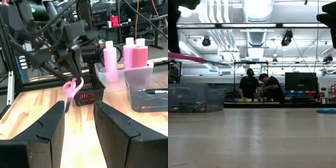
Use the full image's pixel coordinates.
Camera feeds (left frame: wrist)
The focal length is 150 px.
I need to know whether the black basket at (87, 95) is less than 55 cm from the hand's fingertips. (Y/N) Y.
